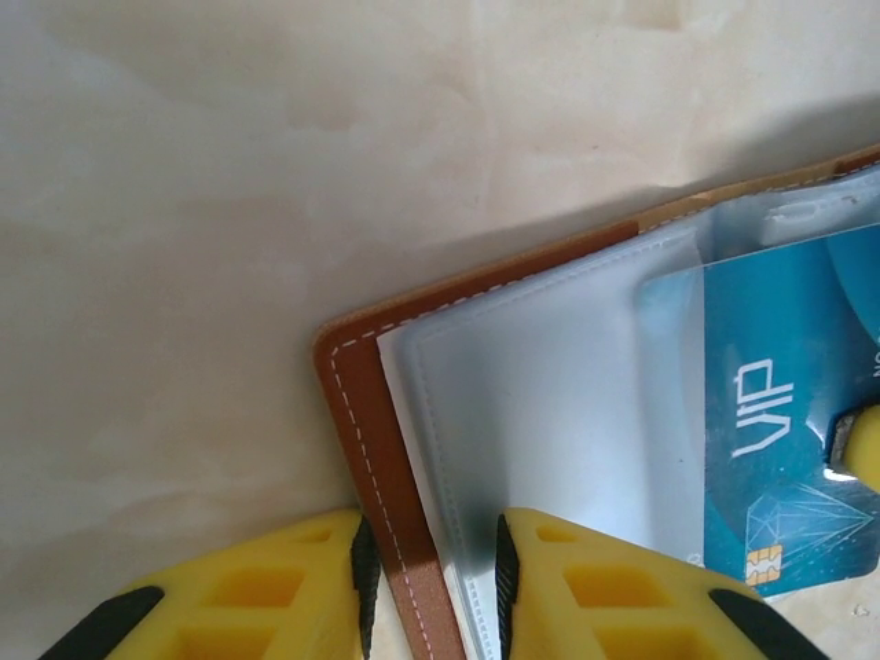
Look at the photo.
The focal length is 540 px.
The teal credit card near (777,413) sits seven centimetres from the gripper's fingertips.
